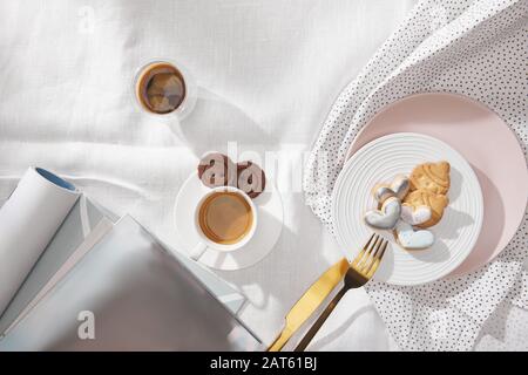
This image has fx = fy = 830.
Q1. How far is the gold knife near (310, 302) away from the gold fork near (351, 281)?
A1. 5.8 cm

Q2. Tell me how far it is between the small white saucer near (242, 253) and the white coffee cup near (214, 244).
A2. 4.8 cm

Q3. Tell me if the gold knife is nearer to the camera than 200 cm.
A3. yes

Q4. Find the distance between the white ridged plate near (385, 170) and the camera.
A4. 103.7 cm

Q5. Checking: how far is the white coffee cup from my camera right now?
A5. 106.2 cm

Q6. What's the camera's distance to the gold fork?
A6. 104.1 cm

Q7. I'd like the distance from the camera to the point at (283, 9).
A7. 110.2 cm

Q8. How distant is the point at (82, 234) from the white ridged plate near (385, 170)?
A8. 39.3 cm

